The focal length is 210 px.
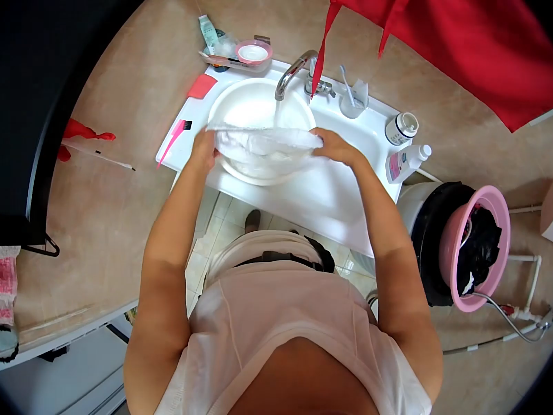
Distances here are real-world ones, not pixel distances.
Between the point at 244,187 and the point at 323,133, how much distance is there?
0.948 feet

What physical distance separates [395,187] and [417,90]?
0.329 m

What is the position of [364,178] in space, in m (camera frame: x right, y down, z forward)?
(0.178, -0.057, 0.401)

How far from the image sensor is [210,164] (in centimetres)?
44.1

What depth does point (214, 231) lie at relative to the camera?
137.2cm

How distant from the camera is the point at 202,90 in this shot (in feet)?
2.137

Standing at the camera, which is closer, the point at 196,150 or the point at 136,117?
the point at 196,150

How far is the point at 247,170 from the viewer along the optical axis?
2.215 feet

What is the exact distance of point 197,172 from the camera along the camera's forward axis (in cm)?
40.6

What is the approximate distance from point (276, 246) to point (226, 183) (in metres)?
0.305

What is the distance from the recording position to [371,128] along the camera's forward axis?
643mm

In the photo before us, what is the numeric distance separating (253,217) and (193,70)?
0.937m

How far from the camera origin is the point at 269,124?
0.731 m

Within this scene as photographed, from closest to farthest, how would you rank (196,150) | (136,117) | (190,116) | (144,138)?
(196,150) → (136,117) → (144,138) → (190,116)

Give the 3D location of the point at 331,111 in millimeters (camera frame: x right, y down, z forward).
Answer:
(191, -324, 653)

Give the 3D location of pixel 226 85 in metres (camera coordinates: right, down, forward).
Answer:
(-0.175, -0.436, 0.653)

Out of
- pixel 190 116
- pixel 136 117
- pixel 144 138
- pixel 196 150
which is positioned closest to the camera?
pixel 196 150

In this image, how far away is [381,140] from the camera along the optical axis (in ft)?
2.091

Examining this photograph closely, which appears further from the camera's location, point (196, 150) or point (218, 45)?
point (218, 45)

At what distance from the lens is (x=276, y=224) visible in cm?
142.1

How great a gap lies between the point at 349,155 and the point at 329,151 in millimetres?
53

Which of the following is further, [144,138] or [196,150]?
[144,138]

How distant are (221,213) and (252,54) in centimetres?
103.9
